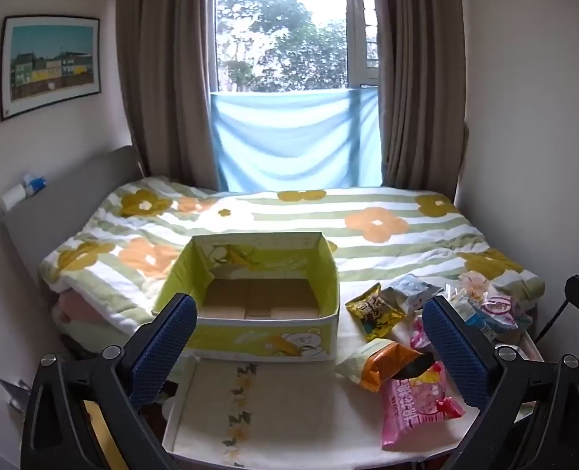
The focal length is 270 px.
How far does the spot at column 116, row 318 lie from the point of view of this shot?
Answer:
Roughly 68.8 cm.
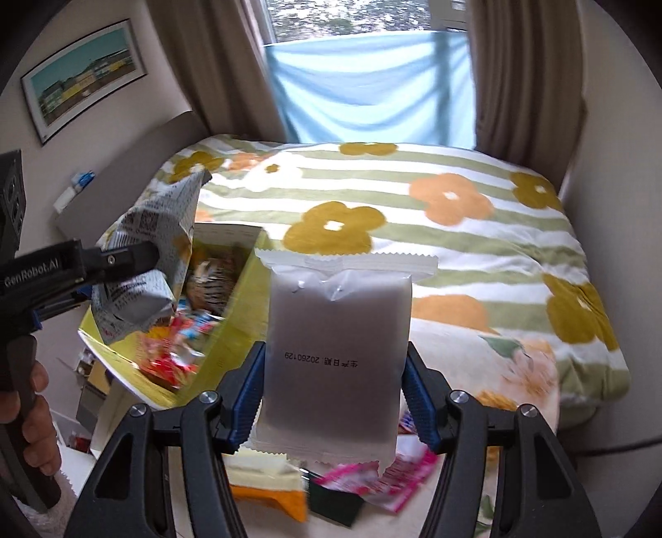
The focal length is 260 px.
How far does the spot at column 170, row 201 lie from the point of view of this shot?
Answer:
Roughly 14.8 cm.
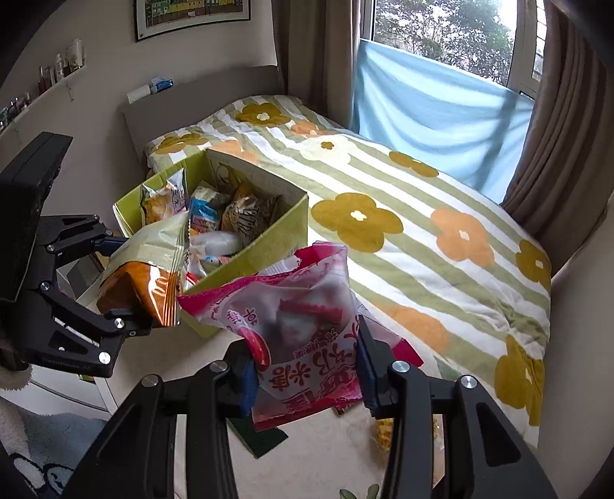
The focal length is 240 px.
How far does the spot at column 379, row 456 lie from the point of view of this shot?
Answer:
Roughly 21.9 cm.
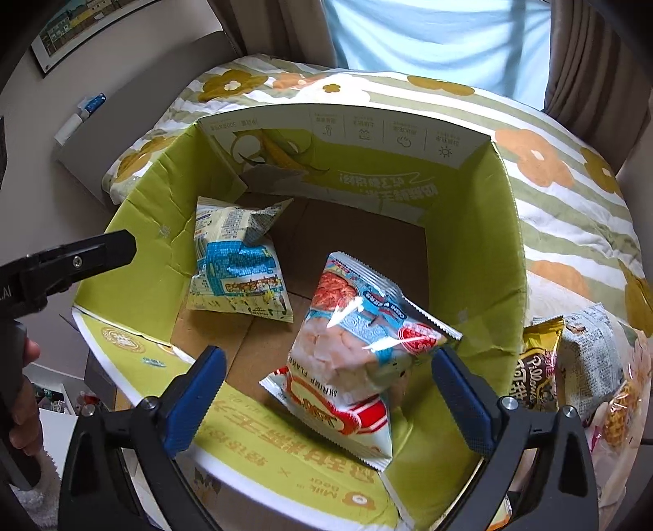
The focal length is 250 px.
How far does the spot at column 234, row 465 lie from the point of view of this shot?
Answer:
Roughly 8.4 cm.
